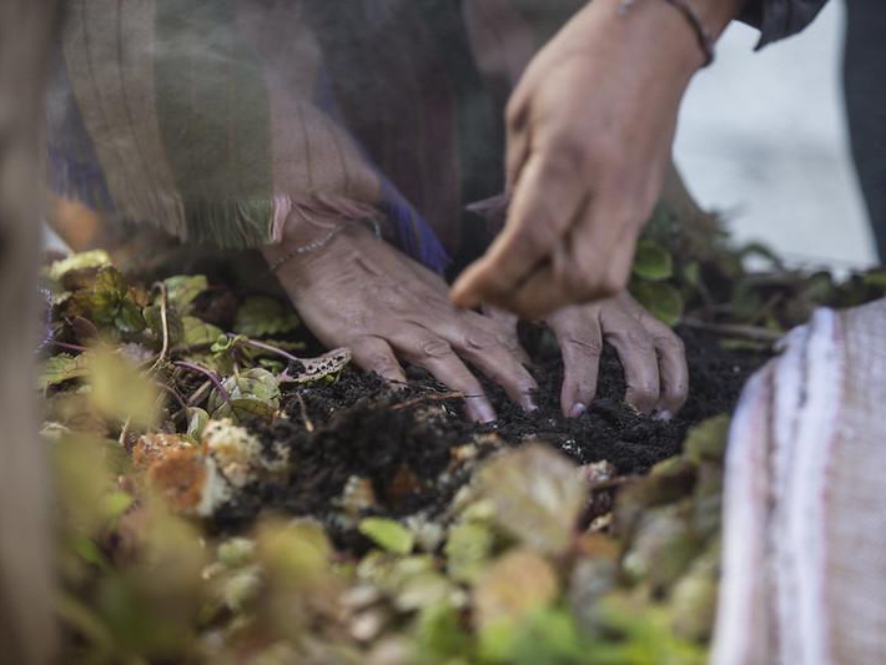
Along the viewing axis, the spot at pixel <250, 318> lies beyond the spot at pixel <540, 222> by twenty-eight centimetres.
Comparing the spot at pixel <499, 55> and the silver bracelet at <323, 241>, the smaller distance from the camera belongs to the silver bracelet at <323, 241>.
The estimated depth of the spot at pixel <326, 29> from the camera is ninety-five centimetres.
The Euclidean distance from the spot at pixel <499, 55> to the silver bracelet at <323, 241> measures twenty-three centimetres.
